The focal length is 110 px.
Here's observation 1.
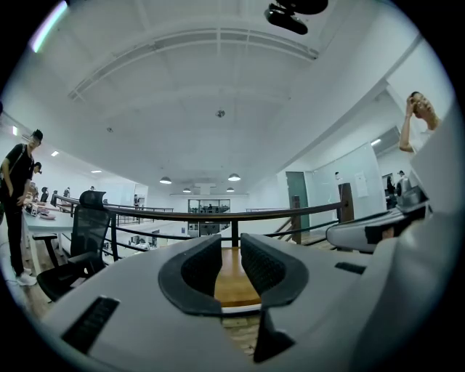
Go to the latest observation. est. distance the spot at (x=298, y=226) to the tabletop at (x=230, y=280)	2.34m
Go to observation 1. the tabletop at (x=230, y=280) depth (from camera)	0.37m
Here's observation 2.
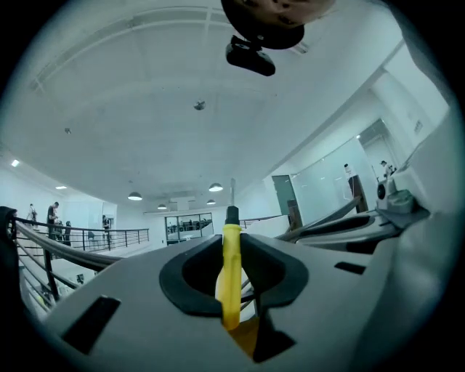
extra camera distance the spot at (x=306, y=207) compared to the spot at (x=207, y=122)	1.11m
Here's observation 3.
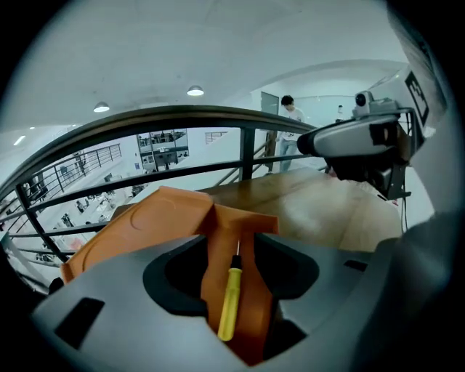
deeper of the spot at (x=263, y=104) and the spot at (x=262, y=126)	The spot at (x=263, y=104)
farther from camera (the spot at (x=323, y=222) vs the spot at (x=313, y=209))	The spot at (x=313, y=209)
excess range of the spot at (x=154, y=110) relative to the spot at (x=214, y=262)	0.09m
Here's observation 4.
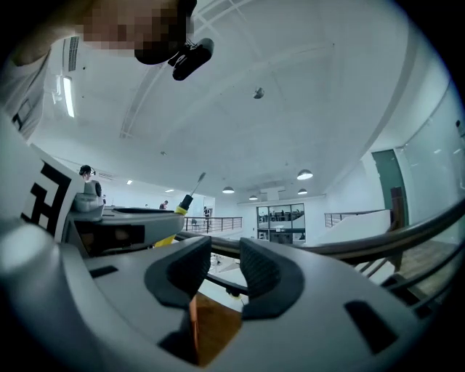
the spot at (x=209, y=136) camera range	2.88m
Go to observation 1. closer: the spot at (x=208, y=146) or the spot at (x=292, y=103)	The spot at (x=292, y=103)
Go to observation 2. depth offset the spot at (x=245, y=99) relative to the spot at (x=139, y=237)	-2.08m
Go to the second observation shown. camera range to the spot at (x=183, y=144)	2.74m
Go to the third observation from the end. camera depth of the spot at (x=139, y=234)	4.05m
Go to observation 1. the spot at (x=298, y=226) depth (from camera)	2.10m
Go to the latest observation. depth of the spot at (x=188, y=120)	2.32m
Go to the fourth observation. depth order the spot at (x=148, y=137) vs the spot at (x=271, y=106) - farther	The spot at (x=148, y=137)
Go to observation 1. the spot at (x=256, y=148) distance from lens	3.80m
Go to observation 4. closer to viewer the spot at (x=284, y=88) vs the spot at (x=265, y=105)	The spot at (x=284, y=88)
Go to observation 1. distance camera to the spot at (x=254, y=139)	3.35m
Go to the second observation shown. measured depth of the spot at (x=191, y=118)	2.09m
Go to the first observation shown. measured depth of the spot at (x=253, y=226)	2.10m
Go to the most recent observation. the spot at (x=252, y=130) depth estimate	2.60m
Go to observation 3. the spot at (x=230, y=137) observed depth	1.75m
